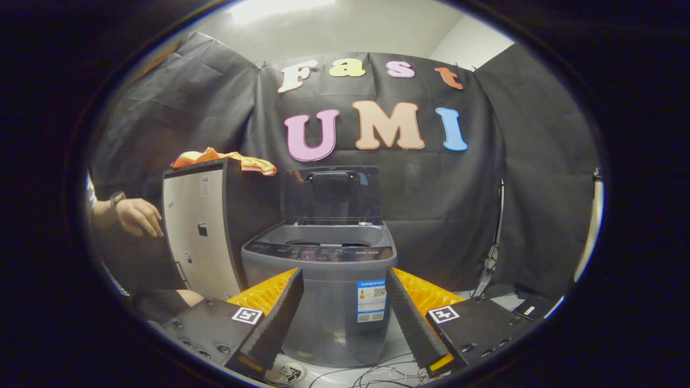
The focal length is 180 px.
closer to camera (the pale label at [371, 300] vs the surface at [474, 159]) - The pale label at [371, 300].
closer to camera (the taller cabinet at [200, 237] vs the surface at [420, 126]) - The taller cabinet at [200, 237].
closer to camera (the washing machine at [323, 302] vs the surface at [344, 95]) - The washing machine at [323, 302].
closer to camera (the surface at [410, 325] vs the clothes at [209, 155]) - The surface at [410, 325].
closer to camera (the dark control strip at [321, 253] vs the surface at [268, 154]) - The dark control strip at [321, 253].
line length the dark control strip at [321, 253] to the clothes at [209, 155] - 39.4cm.
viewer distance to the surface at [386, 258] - 31.5cm.
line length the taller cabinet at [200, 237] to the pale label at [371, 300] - 45.4cm.
